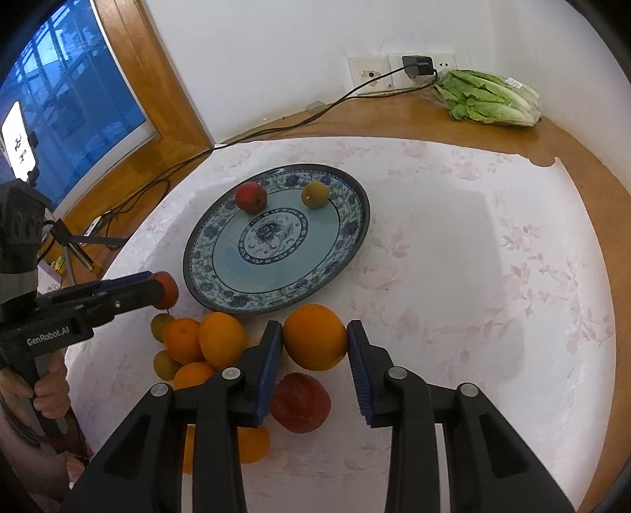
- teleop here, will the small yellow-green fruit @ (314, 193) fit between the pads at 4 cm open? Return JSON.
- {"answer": true}
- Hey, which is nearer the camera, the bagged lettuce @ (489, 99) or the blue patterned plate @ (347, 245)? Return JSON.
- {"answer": "blue patterned plate"}
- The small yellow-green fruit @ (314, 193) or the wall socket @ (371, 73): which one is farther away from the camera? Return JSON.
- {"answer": "wall socket"}
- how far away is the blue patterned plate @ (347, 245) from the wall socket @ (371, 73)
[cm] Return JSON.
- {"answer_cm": 44.7}
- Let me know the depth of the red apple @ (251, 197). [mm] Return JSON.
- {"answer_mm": 222}
